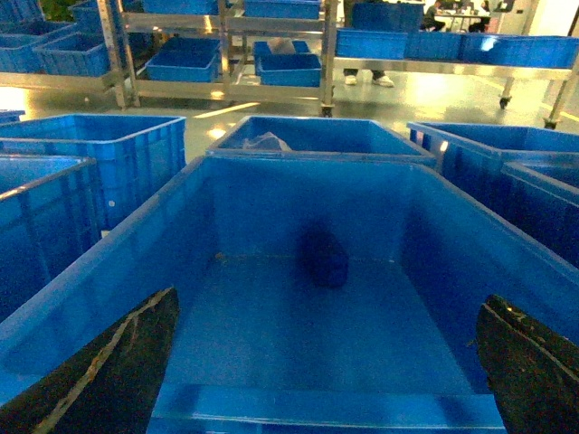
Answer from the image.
point [208, 398] distance from lens:
14.7cm
depth difference (point [284, 274] farther than point [89, 286]):
30.9cm
straight-line distance point [338, 282] to point [208, 398]:
35.5cm
point [274, 416] or point [338, 282] in front:
point [274, 416]
point [316, 244] camera range:
52.9cm
